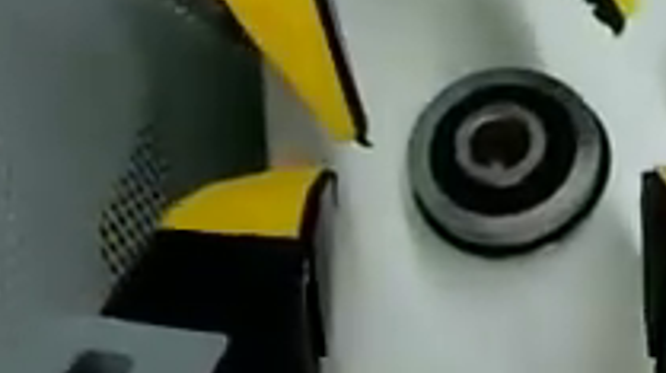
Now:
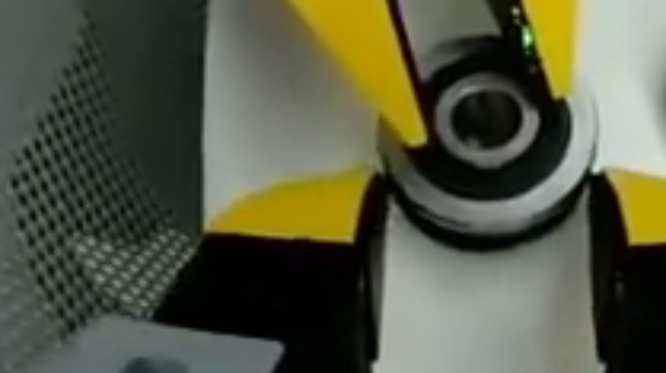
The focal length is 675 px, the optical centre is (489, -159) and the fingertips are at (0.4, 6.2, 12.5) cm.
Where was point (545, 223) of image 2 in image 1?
[571, 225]
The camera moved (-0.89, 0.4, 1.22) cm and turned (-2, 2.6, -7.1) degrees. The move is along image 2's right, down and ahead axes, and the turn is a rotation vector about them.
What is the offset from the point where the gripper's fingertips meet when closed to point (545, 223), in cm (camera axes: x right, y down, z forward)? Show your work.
Same point in image 1: (571, 225)
Lens distortion: large, but it has little effect on this depth
Corrected for the turn = (571, 225) rotated by (2, -2.6, 7.1) degrees = (493, 199)
Disparity in x = 493 - 545 = -52 px
Pixels from centre = 493 - 489 = 4 px
Depth = (focal length * move right - pixels from centre * move ahead) / disparity = (675 * (-0.89) - 4 * 1.22) / (-52) = (-600.75 - 4.88) / (-52) = -605.63 / (-52) = 11.6 cm
Right of the camera ~ 1.1 cm
Down from the camera ~ 7.4 cm
From the fingertips = (right, down, depth) - fingertips = (1.1, 7.4, 11.6) - (0.4, 6.2, 12.5) = (0.7, 1.2, -0.9) cm
Between the fingers? maybe
